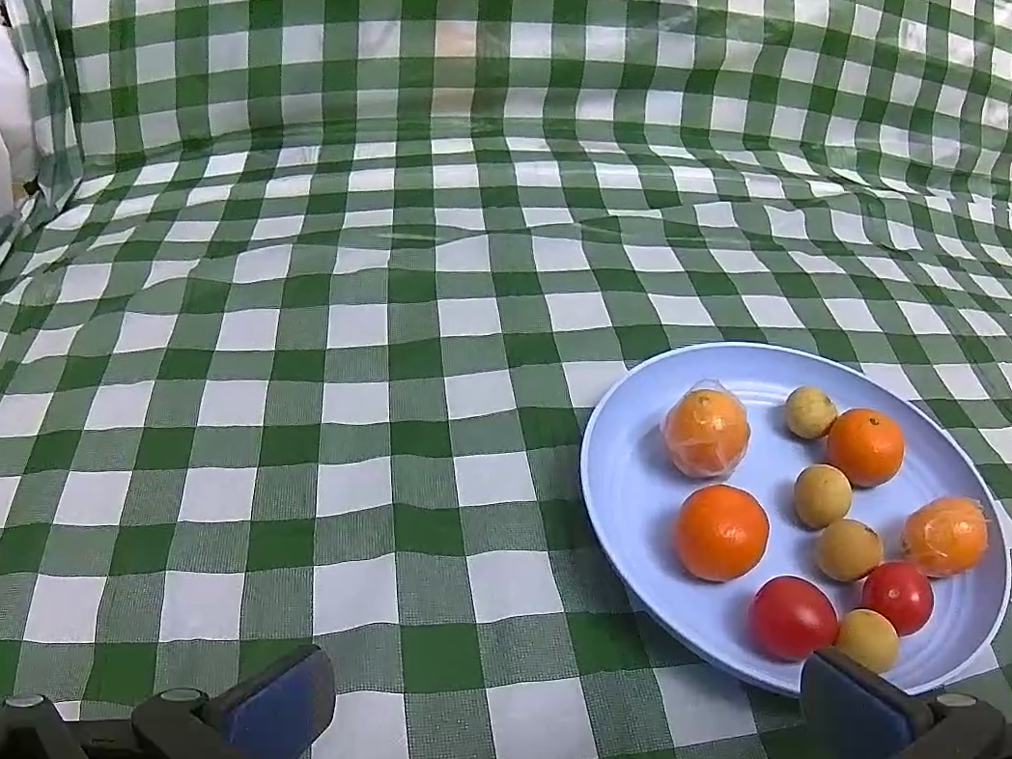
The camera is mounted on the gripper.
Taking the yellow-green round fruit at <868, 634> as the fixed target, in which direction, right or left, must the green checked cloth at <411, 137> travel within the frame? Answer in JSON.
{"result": "right"}

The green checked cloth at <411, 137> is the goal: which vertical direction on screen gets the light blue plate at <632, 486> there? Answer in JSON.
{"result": "up"}

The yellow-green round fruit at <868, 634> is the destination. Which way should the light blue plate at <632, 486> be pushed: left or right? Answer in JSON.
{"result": "right"}

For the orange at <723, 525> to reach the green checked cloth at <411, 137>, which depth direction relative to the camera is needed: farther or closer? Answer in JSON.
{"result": "farther"}

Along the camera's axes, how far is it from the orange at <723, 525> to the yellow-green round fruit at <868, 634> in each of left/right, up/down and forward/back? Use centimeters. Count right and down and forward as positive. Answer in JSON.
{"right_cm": 5.4, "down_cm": 4.1, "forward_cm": -2.0}

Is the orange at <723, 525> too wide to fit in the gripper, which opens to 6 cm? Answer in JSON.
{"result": false}

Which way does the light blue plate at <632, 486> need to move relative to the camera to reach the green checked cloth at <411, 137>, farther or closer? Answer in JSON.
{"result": "farther"}

